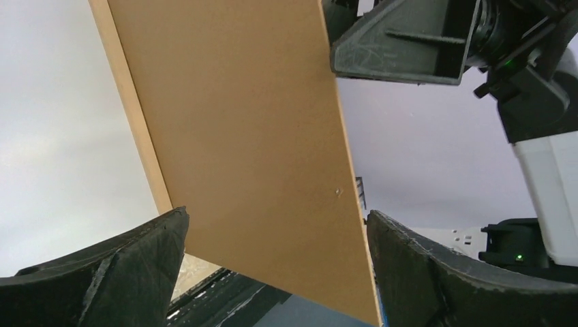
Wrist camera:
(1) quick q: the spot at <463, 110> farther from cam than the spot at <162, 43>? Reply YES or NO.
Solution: YES
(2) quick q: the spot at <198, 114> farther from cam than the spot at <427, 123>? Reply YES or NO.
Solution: NO
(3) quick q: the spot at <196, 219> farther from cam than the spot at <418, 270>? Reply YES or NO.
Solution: YES
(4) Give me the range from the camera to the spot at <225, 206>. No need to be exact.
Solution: around 30 cm
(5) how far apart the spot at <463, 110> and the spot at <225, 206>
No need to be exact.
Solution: around 58 cm
